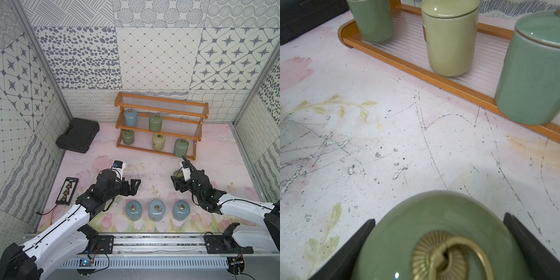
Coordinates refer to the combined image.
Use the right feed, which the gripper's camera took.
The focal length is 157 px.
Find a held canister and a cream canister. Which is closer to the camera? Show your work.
Held canister: pixel (435, 225), depth: about 6.7 cm
Cream canister: pixel (450, 41), depth: about 21.5 cm
Depths: 6.7 < 21.5
Answer: held canister
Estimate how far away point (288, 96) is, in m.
0.298
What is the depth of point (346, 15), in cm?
46.5
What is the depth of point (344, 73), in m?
0.319
